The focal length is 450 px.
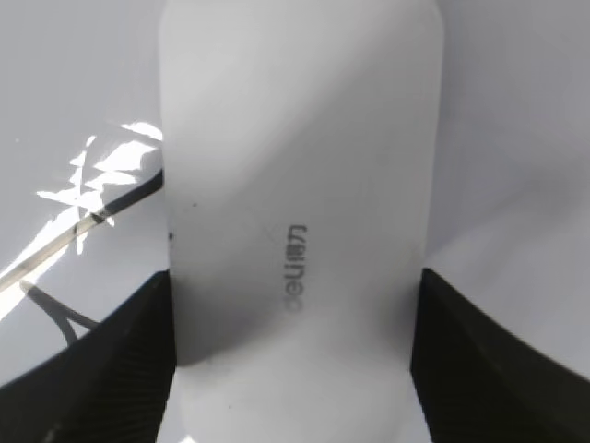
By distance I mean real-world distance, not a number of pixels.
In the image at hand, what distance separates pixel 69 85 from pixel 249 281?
88 millimetres

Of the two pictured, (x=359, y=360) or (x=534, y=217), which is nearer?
(x=359, y=360)

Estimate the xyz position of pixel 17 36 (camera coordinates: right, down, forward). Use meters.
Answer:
(-0.085, -0.051, 0.138)

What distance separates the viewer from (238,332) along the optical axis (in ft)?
0.374

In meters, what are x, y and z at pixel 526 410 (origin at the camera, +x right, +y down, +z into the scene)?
(0.032, 0.028, 0.063)

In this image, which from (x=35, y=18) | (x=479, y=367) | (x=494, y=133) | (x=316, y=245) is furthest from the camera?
(x=494, y=133)

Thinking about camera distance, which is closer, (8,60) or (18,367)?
(8,60)

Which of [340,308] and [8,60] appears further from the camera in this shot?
[8,60]

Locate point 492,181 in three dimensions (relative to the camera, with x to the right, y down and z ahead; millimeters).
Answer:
(72, -9, 168)

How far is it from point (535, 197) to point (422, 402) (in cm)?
10.2

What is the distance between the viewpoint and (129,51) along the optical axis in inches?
5.59

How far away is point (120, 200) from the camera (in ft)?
0.510

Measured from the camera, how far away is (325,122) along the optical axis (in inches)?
4.07

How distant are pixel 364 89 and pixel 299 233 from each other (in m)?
0.036

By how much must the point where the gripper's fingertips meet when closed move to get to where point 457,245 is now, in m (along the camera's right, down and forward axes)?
(0.063, -0.010, 0.054)

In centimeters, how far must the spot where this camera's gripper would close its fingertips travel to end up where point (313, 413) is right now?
3.0

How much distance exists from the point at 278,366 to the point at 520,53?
12.9cm

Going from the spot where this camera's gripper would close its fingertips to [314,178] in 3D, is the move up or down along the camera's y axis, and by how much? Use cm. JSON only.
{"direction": "up", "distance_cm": 3.2}

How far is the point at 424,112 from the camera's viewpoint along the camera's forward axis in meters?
0.105

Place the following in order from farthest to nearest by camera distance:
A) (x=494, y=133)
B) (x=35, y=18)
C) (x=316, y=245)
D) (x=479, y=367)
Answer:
(x=494, y=133) > (x=35, y=18) > (x=316, y=245) > (x=479, y=367)

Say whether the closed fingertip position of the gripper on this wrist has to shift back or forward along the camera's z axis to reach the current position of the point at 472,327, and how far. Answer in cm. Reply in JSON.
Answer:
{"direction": "back", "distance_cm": 3.3}

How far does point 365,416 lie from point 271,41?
9.8cm

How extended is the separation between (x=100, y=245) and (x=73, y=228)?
10mm

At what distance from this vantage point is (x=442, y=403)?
0.310ft

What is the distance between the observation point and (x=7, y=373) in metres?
0.168

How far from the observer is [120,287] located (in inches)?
6.46

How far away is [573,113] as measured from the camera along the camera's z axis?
0.163 meters
